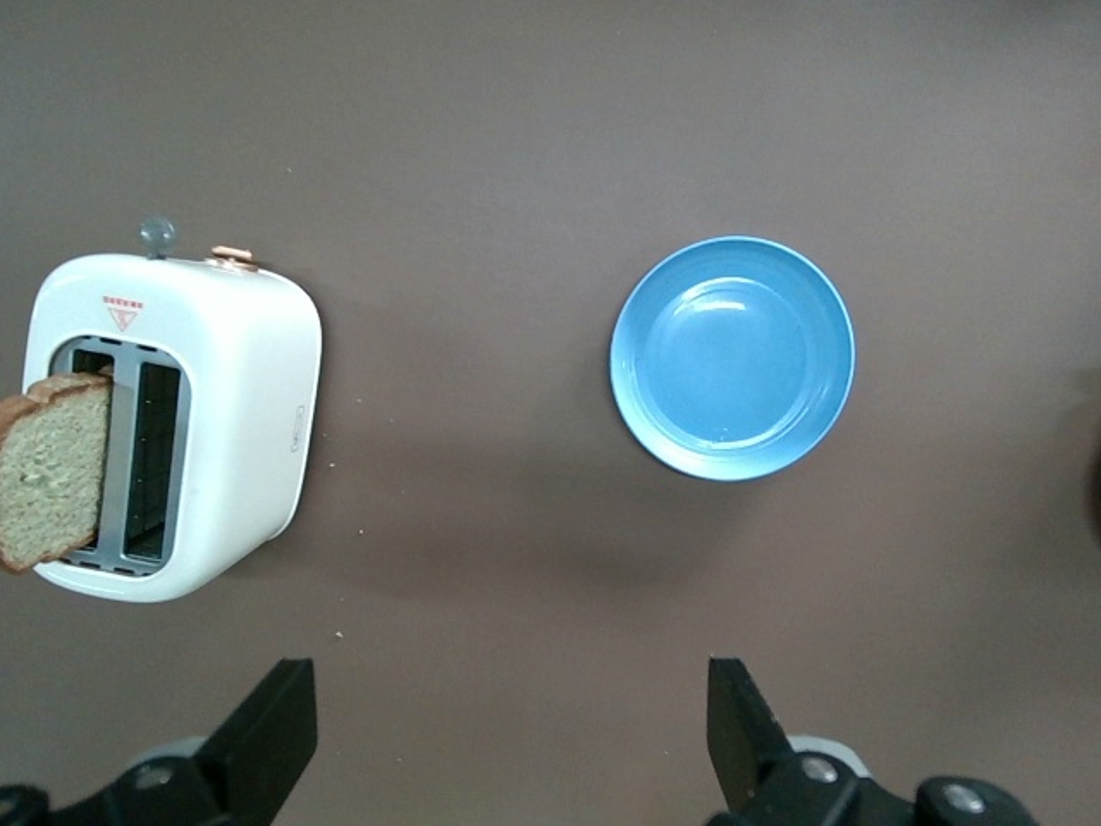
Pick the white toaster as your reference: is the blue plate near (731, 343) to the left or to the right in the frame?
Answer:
right
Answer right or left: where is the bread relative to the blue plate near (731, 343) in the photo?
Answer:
left
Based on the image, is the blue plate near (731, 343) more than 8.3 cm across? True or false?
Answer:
True.
